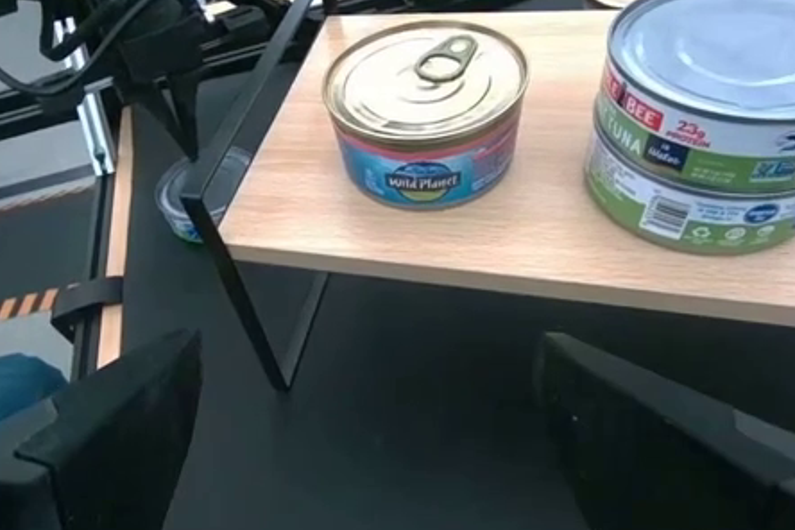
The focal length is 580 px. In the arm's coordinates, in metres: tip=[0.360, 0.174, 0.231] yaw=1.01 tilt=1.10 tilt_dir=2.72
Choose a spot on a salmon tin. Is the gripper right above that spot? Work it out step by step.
Salmon tin: at (434, 115)
Where the gripper would land: below the picture
Offset right in the picture ≈ 0.022 m
Offset up in the picture ≈ 0.134 m
Picture right, in the arm's axes = (cos(yaw), sin(yaw)) = (cos(1.01), sin(1.01)) = (0.532, 0.847)
Picture up, in the arm's axes = (-sin(yaw), cos(yaw)) = (-0.847, 0.532)
Move = offset right × picture right + offset up × picture up = 0.022 × (0.532, 0.847) + 0.134 × (-0.847, 0.532) = (-0.102, 0.090) m
Goal = tip + move = (0.360, 0.174) + (-0.102, 0.090) = (0.258, 0.264) m
Distance to move = √((-0.102)² + 0.090²) = 0.136 m
Lined up (within 0.02 m)? 0.136 ≥ 0.02, so no
